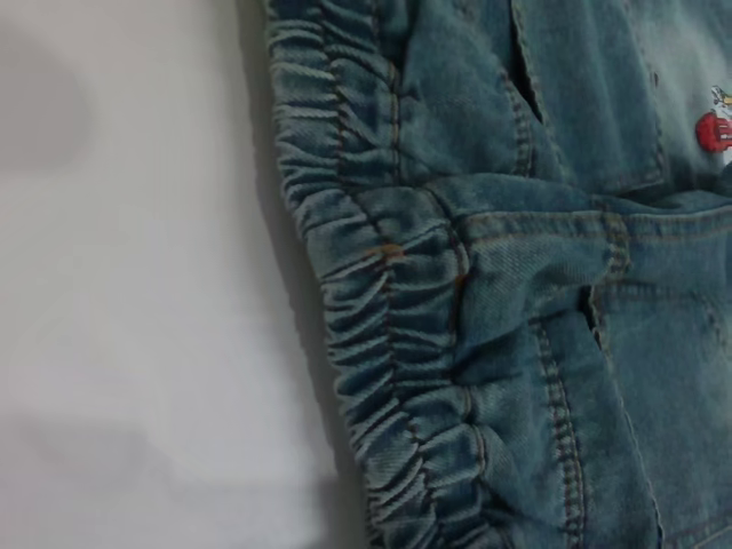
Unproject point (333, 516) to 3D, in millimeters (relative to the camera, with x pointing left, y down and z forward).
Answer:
(8, 67, 196)

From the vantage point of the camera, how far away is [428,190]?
210 mm

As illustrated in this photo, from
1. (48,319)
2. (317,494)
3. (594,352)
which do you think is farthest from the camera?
(594,352)

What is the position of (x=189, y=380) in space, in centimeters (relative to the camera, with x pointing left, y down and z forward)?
(4.3, 2.6, 17.6)

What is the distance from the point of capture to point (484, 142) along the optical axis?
24.0 cm

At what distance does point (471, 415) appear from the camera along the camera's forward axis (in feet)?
0.704

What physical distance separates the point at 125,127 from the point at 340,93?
62mm

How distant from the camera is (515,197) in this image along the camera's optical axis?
22.4cm

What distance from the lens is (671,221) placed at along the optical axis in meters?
0.266

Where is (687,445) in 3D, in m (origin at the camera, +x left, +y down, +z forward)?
(-0.145, 0.075, 0.312)

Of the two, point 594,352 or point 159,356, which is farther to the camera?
point 594,352

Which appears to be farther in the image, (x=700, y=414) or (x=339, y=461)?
(x=700, y=414)

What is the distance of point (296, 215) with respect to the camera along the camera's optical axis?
19.5cm

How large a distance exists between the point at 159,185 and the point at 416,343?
0.084m

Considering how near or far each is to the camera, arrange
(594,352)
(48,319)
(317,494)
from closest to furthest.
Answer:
(48,319) → (317,494) → (594,352)

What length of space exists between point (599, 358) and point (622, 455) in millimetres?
37

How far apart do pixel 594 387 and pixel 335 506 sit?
0.119m

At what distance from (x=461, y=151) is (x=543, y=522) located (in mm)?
126

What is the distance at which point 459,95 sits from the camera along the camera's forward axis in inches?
9.19

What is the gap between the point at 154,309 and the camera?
0.174 m

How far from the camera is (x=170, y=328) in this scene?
0.577 feet

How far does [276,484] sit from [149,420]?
40 mm
